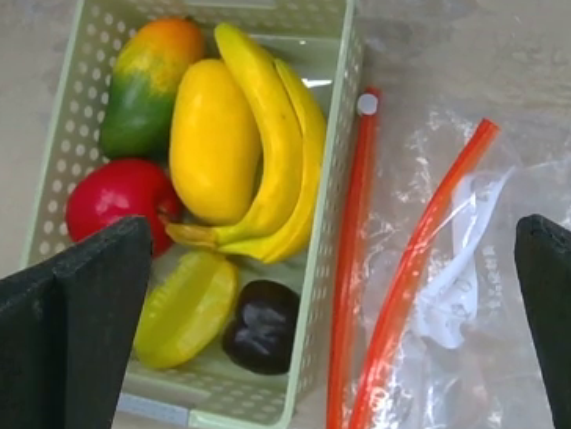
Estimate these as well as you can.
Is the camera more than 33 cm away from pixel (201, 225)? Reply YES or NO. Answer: YES.
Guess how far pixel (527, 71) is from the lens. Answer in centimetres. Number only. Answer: 42.5
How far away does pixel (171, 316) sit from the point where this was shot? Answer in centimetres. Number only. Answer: 44.3
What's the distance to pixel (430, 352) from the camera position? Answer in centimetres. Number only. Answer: 42.2
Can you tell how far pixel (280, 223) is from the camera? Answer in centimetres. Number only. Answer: 41.6
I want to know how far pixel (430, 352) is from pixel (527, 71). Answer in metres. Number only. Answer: 0.210
